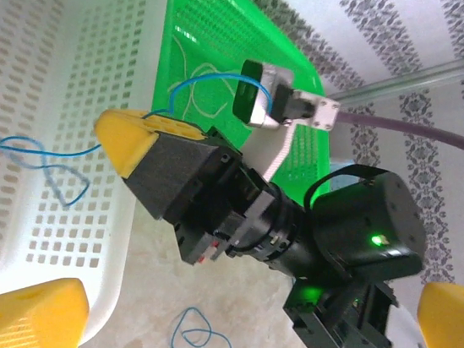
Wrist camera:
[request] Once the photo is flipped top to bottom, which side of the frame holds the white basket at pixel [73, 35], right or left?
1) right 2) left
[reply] 2)
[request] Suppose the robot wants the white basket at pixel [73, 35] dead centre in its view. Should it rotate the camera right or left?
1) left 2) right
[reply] 1)
